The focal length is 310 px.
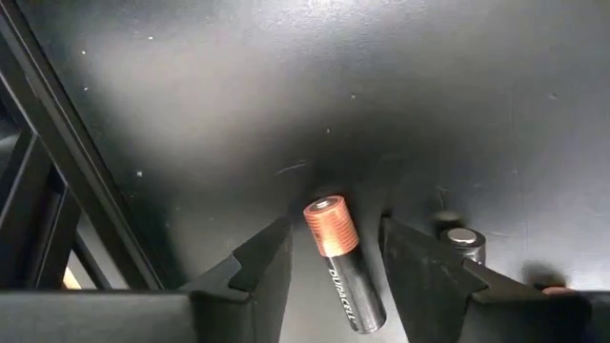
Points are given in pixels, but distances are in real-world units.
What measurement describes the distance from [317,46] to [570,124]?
0.08 metres

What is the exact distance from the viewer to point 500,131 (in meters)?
0.09

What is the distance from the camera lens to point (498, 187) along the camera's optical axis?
0.10 metres

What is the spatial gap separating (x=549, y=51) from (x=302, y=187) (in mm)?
83

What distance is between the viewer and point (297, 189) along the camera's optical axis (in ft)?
0.36

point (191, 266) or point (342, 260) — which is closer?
point (342, 260)

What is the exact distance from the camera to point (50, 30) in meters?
0.10

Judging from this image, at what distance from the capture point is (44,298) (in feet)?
0.12

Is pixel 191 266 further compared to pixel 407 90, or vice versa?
pixel 191 266

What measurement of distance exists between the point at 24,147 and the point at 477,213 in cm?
14.7

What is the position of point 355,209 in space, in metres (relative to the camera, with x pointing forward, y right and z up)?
(0.109, 0.017, -0.012)

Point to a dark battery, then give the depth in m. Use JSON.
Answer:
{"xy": [338, 272], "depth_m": 0.104}

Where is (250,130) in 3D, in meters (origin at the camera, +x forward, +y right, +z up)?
(0.106, -0.020, 0.015)

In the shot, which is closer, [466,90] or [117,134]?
[466,90]

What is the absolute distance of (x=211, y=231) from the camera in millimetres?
122

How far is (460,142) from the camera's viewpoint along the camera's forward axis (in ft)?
0.32

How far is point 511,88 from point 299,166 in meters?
0.07

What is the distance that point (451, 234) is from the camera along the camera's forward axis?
100 millimetres
